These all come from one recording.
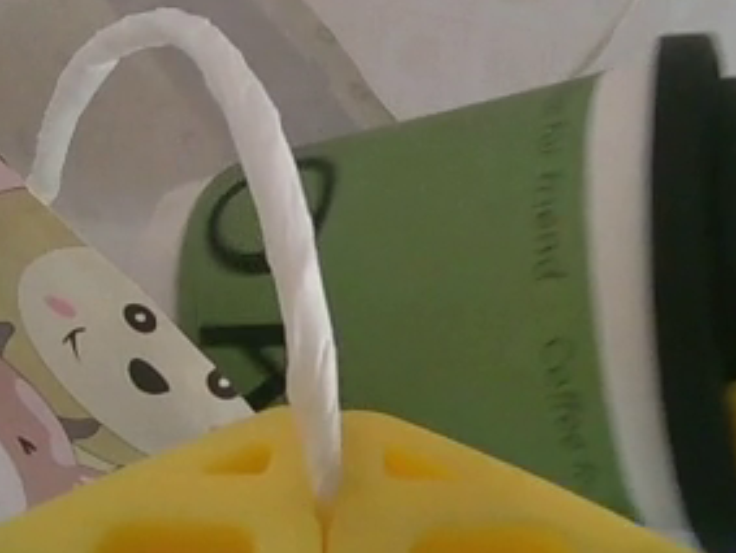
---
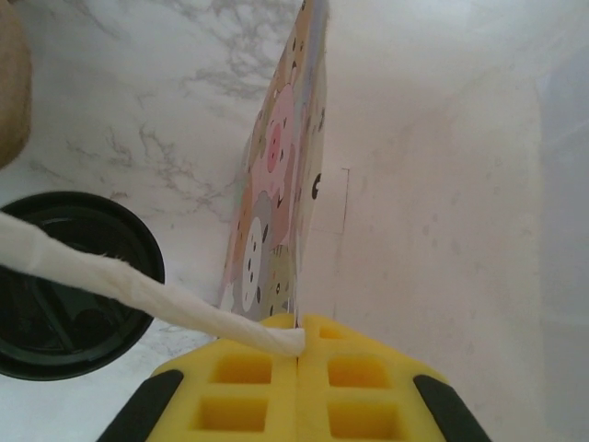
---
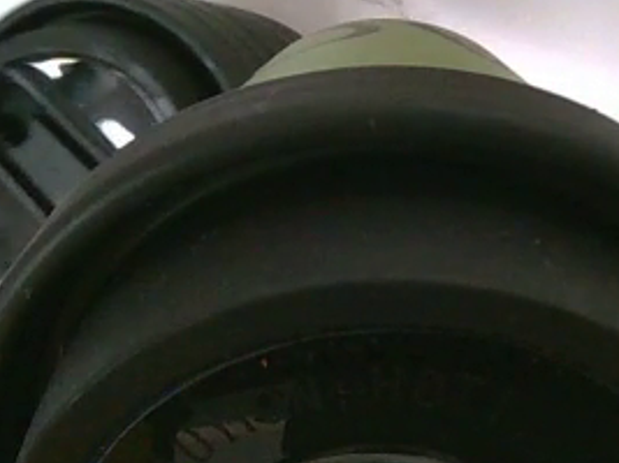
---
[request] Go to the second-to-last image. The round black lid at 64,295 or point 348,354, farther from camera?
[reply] round black lid at 64,295
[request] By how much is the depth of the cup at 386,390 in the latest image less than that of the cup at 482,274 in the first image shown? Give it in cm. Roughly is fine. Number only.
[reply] 9
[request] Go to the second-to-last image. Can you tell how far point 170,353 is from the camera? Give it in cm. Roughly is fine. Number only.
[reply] 30
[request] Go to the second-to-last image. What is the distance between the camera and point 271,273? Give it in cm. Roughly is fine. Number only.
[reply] 13
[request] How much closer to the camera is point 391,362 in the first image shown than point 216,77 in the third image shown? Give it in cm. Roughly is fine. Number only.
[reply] 5
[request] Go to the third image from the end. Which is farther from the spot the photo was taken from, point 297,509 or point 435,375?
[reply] point 435,375
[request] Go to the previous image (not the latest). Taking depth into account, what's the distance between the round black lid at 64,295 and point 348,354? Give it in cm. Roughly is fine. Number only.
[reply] 14
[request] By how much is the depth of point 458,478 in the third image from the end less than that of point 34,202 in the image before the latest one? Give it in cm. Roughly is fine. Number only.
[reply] 9
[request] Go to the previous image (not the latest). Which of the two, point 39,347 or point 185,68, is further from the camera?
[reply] point 185,68
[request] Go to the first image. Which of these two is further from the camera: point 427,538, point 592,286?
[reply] point 592,286
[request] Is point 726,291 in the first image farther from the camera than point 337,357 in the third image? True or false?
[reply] true
